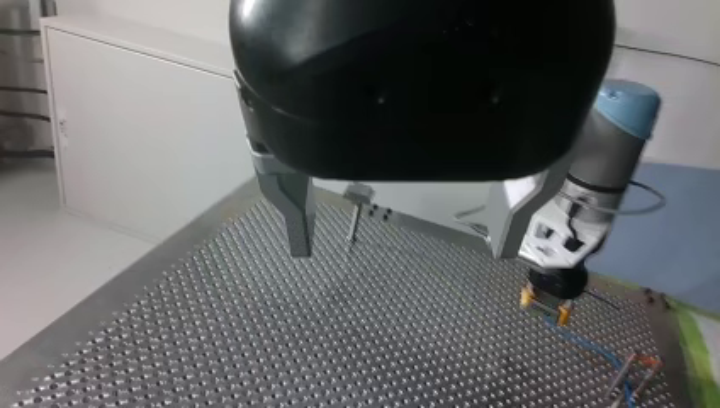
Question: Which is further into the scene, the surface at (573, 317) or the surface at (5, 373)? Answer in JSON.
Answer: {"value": "surface at (573, 317)"}

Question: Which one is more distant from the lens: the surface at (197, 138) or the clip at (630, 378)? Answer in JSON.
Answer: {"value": "surface at (197, 138)"}

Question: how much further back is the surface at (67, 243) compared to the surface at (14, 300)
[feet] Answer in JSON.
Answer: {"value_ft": 0.9}

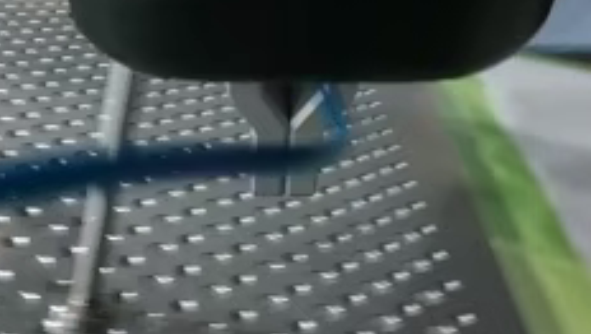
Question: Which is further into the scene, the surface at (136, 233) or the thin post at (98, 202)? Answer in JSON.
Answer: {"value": "surface at (136, 233)"}

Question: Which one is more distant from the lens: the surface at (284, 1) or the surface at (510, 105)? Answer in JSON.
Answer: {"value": "surface at (510, 105)"}

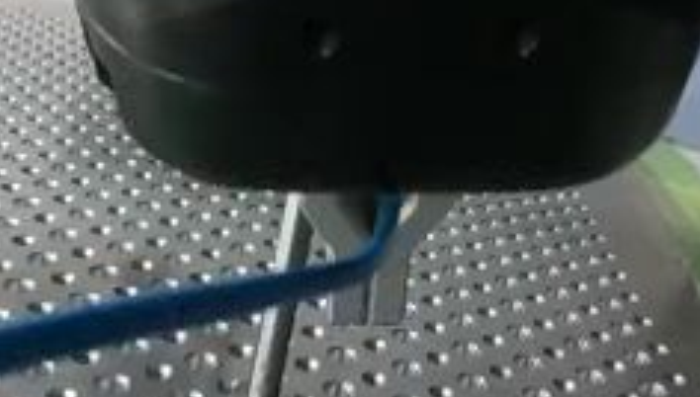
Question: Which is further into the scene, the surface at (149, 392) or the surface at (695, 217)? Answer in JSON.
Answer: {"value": "surface at (695, 217)"}

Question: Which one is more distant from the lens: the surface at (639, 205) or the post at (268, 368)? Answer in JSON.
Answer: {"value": "surface at (639, 205)"}

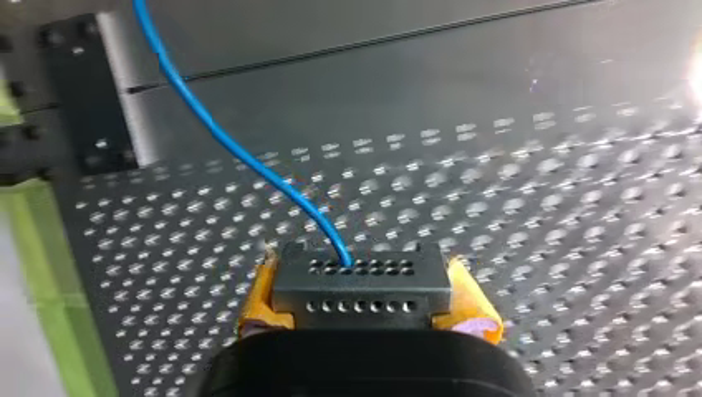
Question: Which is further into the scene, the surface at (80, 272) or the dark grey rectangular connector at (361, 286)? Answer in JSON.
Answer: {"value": "surface at (80, 272)"}

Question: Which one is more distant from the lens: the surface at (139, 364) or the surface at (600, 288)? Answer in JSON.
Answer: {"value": "surface at (139, 364)"}

